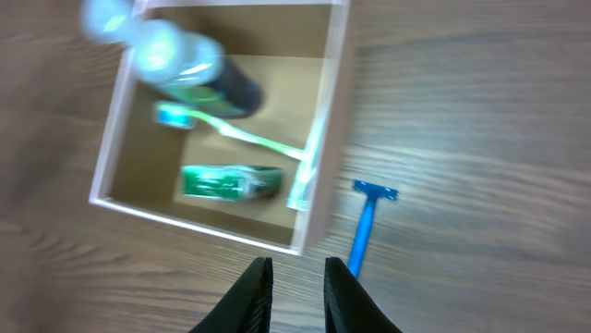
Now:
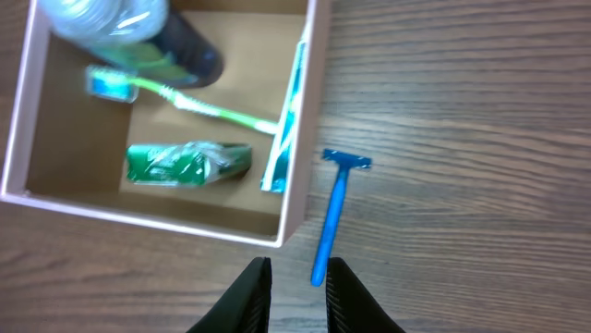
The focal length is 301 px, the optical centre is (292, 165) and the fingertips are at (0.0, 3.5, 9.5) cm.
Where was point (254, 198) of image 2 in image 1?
[281, 214]
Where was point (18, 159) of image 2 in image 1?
[106, 171]
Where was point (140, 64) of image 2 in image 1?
[197, 100]
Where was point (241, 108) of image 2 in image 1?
[275, 136]
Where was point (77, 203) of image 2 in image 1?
[142, 208]
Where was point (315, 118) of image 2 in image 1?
[340, 148]
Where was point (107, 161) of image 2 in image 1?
[164, 176]
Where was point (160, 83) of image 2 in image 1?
[210, 115]
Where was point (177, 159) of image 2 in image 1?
[218, 178]
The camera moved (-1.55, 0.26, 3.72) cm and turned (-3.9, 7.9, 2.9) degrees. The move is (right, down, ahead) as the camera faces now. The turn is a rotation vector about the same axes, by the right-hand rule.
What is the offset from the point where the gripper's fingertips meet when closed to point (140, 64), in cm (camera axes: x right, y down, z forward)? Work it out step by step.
Same point in image 1: (197, 100)
Lens distortion: small, but the parallax is too slight for a reliable depth
Depth ≈ 22.6 cm
Right of the camera = (x - centre x) * depth / focal length = (140 - 292) * 22.6 / 301 = -11.4 cm
Down from the camera = (y - centre y) * depth / focal length = (64 - 165) * 22.6 / 301 = -7.6 cm
Offset = (right, down, depth) - fingertips = (-11.4, -7.6, 22.6) - (0.0, 3.5, 9.5) = (-11.4, -11.1, 13.1) cm
Between the fingers? no
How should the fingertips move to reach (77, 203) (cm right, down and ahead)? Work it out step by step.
Same point in image 1: (142, 208)
Lens distortion: small, but the parallax is too slight for a reliable depth
Depth ≈ 19.8 cm
Right of the camera ≈ -14.4 cm
Down from the camera ≈ 2.5 cm
Offset = (right, down, depth) - fingertips = (-14.4, 2.5, 19.8) - (0.0, 3.5, 9.5) = (-14.4, -1.0, 10.3) cm
Between the fingers? no
